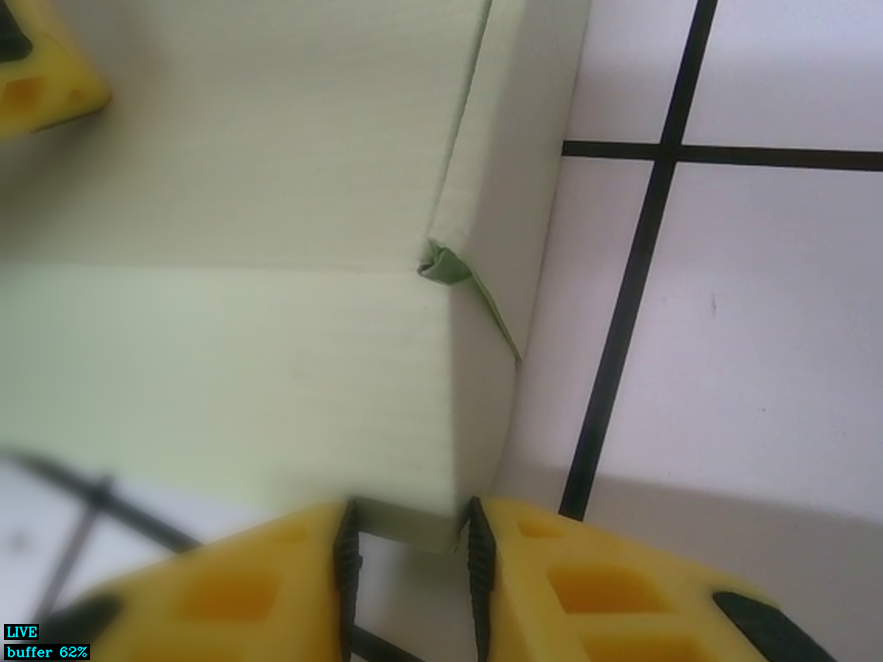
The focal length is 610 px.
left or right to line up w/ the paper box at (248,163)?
left
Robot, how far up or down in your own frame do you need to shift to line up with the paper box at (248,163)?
48 millimeters up
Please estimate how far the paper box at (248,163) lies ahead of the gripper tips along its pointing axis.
37 millimeters
